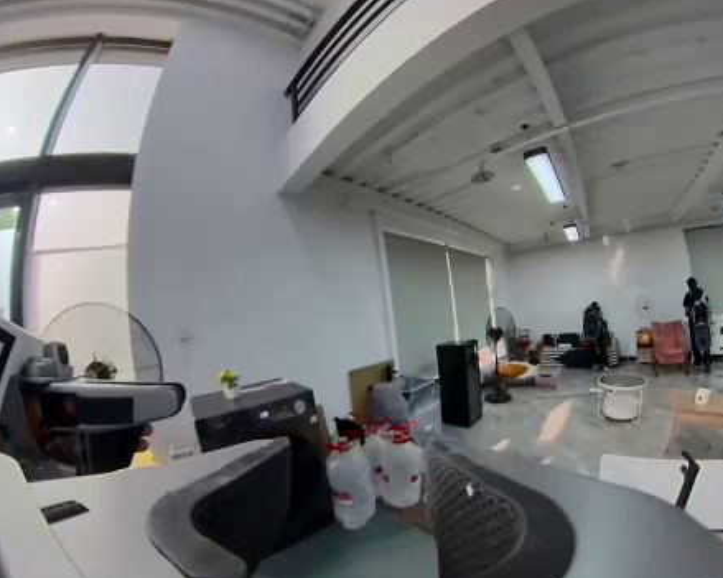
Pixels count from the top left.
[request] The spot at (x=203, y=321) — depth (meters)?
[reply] ~1.561 m
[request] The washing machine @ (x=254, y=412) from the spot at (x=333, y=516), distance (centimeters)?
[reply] ~84.1 cm
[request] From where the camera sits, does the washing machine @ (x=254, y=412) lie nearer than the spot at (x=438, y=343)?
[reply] yes
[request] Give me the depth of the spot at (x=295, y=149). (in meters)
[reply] ~1.877 m
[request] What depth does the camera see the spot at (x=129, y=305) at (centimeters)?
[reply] ~124.6 cm
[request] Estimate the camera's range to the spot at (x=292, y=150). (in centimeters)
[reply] ~192.6 cm
